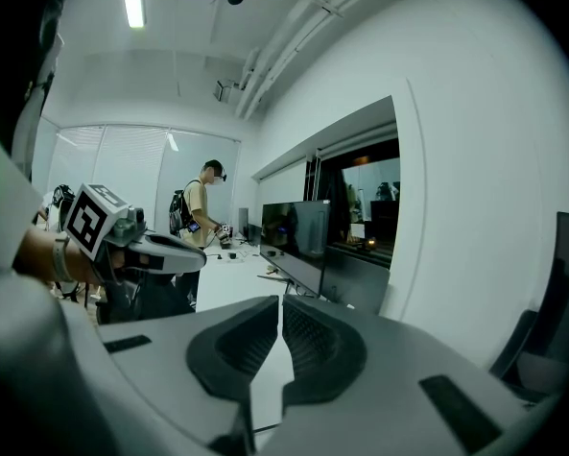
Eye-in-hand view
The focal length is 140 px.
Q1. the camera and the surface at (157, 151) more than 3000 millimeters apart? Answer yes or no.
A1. No.

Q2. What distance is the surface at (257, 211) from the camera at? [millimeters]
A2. About 2284 millimeters.

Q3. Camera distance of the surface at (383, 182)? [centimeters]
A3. Roughly 76.3 centimeters from the viewpoint.

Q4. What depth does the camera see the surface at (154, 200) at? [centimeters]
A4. Close to 160.1 centimeters.

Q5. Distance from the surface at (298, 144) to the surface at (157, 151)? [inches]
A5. Estimated: 79.1 inches.

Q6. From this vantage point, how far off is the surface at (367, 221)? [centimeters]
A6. 86.6 centimeters.

